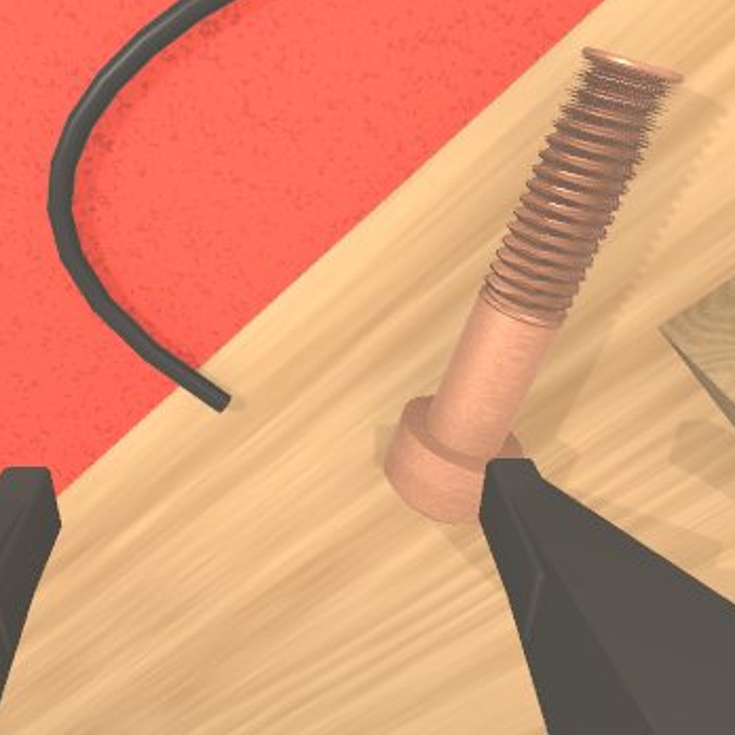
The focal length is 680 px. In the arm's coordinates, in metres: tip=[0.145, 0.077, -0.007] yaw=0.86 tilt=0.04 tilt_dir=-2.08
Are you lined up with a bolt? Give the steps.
Bolt: pixel (526, 292)
Where the gripper would land: (284, 309)
Offset right in the picture ≈ 0.052 m
Offset up in the picture ≈ 0.015 m
Picture right, in the arm's axes = (cos(yaw), sin(yaw)) = (cos(0.86), sin(0.86)) = (0.652, 0.758)
Picture up, in the arm's axes = (-sin(yaw), cos(yaw)) = (-0.758, 0.652)
Move = offset right * picture right + offset up * picture up = 0.052 * (0.652, 0.758) + 0.015 * (-0.758, 0.652) = (0.023, 0.049) m
New position = tip + move = (0.145, 0.077) + (0.023, 0.049) = (0.168, 0.126) m
Distance to move = sqrt(0.023^2 + 0.049^2) = 0.054 m
Lined up (within 0.02 m)? 0.054 >= 0.02, so no
